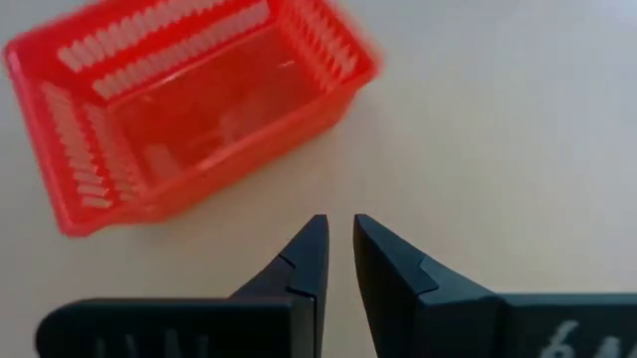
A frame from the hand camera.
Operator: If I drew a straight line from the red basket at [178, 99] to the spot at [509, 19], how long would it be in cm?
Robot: 23.1 cm
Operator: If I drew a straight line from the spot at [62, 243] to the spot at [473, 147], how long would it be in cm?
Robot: 25.3 cm
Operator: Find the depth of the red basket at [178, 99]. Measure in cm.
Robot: 21.2 cm
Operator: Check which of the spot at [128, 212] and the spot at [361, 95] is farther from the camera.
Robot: the spot at [361, 95]
